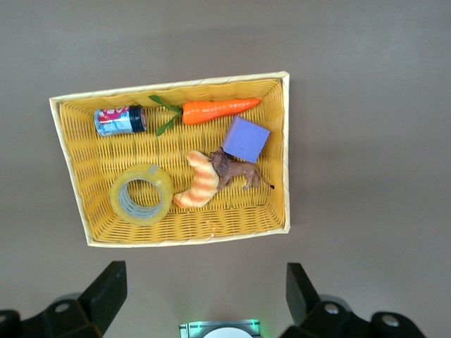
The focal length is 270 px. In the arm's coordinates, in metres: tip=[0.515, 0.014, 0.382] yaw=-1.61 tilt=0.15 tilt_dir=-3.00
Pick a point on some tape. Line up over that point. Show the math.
Tape: at (135, 214)
Where the gripper would land: (214, 150)
Error right in the picture: about -0.153 m
Error up in the picture: about -0.116 m
Picture right, in the arm's axes = (cos(yaw), sin(yaw)) = (cos(-1.61), sin(-1.61)) = (-0.039, -0.999)
Picture up, in the arm's axes = (-sin(yaw), cos(yaw)) = (0.999, -0.039)
Move = error right * picture right + error up * picture up = -0.153 * (-0.039, -0.999) + (-0.116) * (0.999, -0.039) = (-0.110, 0.157) m
Target = tip + move = (0.515, 0.014) + (-0.110, 0.157) = (0.405, 0.171) m
Distance to move = sqrt((-0.110)^2 + 0.157^2) = 0.192 m
Already lined up (within 0.02 m)? 0.192 >= 0.02, so no
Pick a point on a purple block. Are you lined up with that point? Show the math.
Purple block: at (244, 140)
Where the gripper would land: (214, 150)
Error right in the picture: about 0.053 m
Error up in the picture: about 0.026 m
Picture right, in the arm's axes = (cos(yaw), sin(yaw)) = (cos(-1.61), sin(-1.61)) = (-0.039, -0.999)
Picture up, in the arm's axes = (-sin(yaw), cos(yaw)) = (0.999, -0.039)
Move = error right * picture right + error up * picture up = 0.053 * (-0.039, -0.999) + 0.026 * (0.999, -0.039) = (0.024, -0.054) m
Target = tip + move = (0.515, 0.014) + (0.024, -0.054) = (0.539, -0.040) m
Distance to move = sqrt(0.024^2 + (-0.054)^2) = 0.059 m
Lined up (within 0.02 m)? 0.059 >= 0.02, so no
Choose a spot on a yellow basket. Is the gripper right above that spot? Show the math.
Yellow basket: at (237, 214)
Where the gripper would land: (214, 150)
Error right in the picture: about 0.043 m
Error up in the picture: about -0.131 m
Picture right, in the arm's axes = (cos(yaw), sin(yaw)) = (cos(-1.61), sin(-1.61)) = (-0.039, -0.999)
Picture up, in the arm's axes = (-sin(yaw), cos(yaw)) = (0.999, -0.039)
Move = error right * picture right + error up * picture up = 0.043 * (-0.039, -0.999) + (-0.131) * (0.999, -0.039) = (-0.133, -0.038) m
Target = tip + move = (0.515, 0.014) + (-0.133, -0.038) = (0.382, -0.024) m
Distance to move = sqrt((-0.133)^2 + (-0.038)^2) = 0.138 m
Lined up (within 0.02 m)? 0.138 >= 0.02, so no
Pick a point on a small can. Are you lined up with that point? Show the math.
Small can: at (127, 120)
Where the gripper would land: (214, 150)
Error right in the picture: about -0.145 m
Error up in the picture: about 0.062 m
Picture right, in the arm's axes = (cos(yaw), sin(yaw)) = (cos(-1.61), sin(-1.61)) = (-0.039, -0.999)
Picture up, in the arm's axes = (-sin(yaw), cos(yaw)) = (0.999, -0.039)
Move = error right * picture right + error up * picture up = -0.145 * (-0.039, -0.999) + 0.062 * (0.999, -0.039) = (0.068, 0.142) m
Target = tip + move = (0.515, 0.014) + (0.068, 0.142) = (0.583, 0.156) m
Distance to move = sqrt(0.068^2 + 0.142^2) = 0.157 m
Lined up (within 0.02 m)? 0.157 >= 0.02, so no
